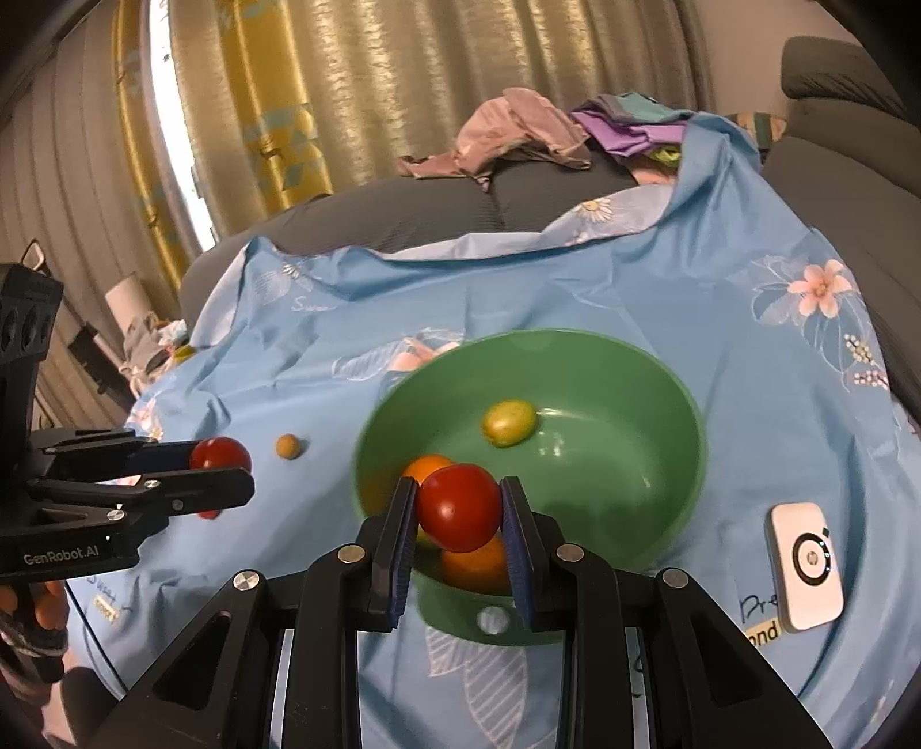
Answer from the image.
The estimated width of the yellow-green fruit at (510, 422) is 4.5cm.
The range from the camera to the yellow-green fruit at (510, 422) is 27.0cm.
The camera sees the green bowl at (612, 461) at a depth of 23.9cm.
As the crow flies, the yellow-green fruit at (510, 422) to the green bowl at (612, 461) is 8.3cm.
